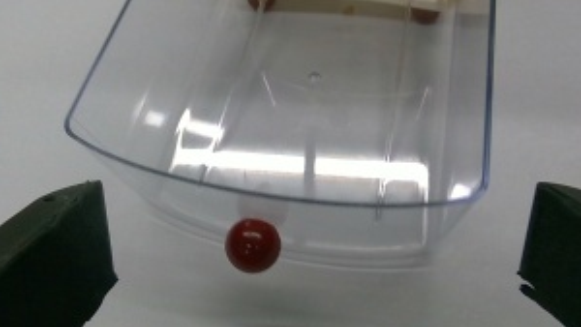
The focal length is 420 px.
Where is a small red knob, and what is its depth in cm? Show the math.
Position in the image: (254, 238)
Edge pixels: (225, 245), (279, 245)
Size in the image = 279 - 225 = 54 px
Real size ≈ 1.6 cm
Depth = focal length · real size / size in the image = 420 · 1.6 / 54 = 12.4 cm
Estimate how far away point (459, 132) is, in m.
0.187
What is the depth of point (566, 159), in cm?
17.3
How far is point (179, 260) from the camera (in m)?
0.166
